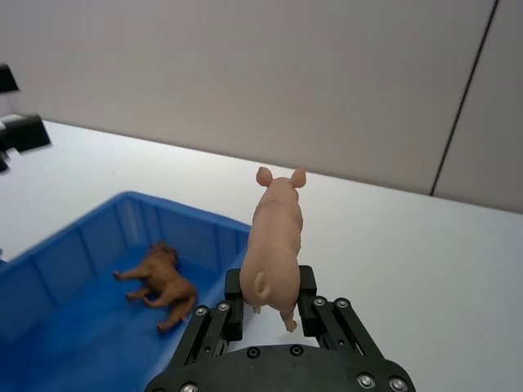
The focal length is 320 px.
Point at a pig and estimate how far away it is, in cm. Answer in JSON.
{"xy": [275, 245], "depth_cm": 15.0}
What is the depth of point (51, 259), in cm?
29.1
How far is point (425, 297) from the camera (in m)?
0.33
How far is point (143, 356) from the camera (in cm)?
27.1
